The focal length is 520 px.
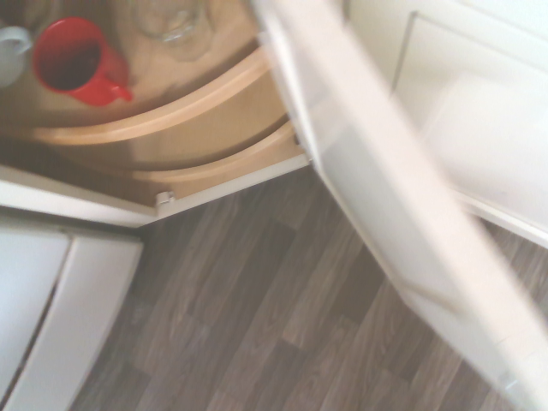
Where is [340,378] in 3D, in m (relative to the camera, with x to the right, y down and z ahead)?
(0.125, 0.343, 1.006)

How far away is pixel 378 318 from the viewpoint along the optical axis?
100.7 cm

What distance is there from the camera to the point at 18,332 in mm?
744

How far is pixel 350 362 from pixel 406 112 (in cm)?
56.3

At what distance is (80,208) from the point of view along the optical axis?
74.8 centimetres

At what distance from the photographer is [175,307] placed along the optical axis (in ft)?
3.496

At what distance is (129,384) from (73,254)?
1.314 ft

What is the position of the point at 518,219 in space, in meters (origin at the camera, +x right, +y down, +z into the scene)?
(0.402, 0.031, 0.866)

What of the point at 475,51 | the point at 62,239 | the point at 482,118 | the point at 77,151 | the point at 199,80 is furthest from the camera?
the point at 77,151

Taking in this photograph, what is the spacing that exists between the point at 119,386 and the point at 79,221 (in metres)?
0.415

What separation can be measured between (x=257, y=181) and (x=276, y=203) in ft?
0.324

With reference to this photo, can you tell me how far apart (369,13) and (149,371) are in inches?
34.07

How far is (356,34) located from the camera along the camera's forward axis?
49.4cm

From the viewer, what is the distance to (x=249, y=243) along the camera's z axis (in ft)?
3.467

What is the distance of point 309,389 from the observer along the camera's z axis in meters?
1.012

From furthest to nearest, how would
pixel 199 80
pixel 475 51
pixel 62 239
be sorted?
pixel 62 239
pixel 199 80
pixel 475 51

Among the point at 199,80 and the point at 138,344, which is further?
the point at 138,344

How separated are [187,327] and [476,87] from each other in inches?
30.51

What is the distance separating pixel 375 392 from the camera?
99.4cm

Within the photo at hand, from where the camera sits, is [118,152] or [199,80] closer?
[199,80]

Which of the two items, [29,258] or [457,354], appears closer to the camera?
[29,258]

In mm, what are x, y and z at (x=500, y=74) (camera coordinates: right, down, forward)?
(185, -104, 431)

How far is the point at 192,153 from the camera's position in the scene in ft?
3.127
